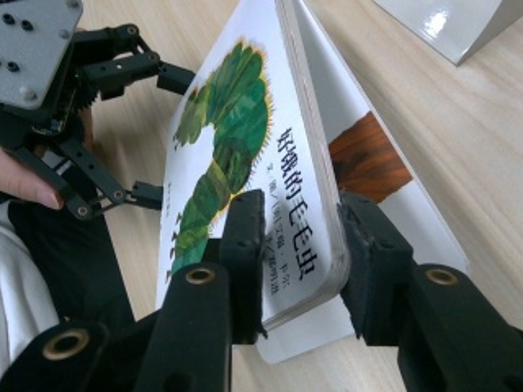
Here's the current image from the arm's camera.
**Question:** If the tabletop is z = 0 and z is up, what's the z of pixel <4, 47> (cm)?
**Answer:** Roughly 12.8 cm

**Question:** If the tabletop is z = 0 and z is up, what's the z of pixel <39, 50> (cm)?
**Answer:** Roughly 11.7 cm

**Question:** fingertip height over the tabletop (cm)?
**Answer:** Roughly 9.8 cm

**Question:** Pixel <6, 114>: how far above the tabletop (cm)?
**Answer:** Roughly 10.2 cm

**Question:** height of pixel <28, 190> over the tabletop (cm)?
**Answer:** Roughly 7.7 cm

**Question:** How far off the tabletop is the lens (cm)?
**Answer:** Roughly 20.1 cm

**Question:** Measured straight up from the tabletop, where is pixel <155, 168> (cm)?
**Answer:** Roughly 0.0 cm

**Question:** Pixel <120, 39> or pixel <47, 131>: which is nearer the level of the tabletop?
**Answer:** Pixel <120, 39>

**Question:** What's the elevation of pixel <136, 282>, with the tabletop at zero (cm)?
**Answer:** Roughly 0.0 cm

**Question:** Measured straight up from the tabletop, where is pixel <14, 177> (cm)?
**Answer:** Roughly 8.3 cm

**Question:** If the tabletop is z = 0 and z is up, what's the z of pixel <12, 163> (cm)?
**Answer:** Roughly 8.6 cm

